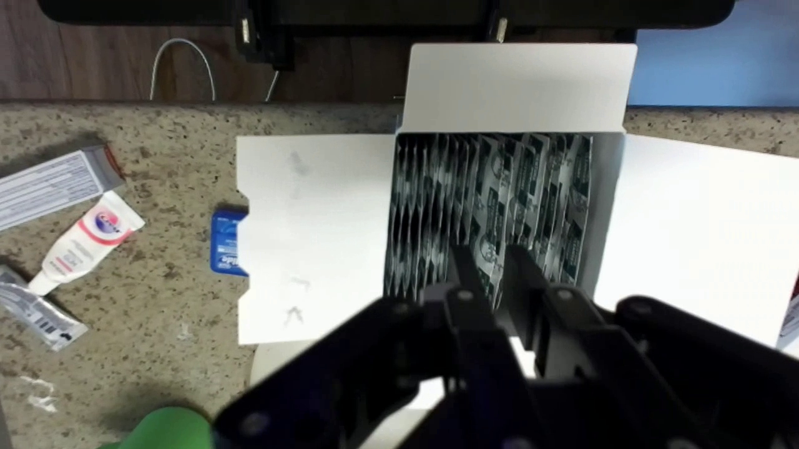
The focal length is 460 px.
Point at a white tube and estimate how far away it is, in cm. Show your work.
Pixel: (109, 222)
Edges: (37, 294), (127, 205)
Size in pixels = √((127 - 37)² + (294 - 205)²) = 127 px
Physical size ≈ 10.3 cm
Depth = focal length × physical size / size in pixels = 460 × 10.3 / 127 = 37.3 cm
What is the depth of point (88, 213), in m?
0.354
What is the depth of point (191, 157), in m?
0.348
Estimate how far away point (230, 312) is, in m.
0.384
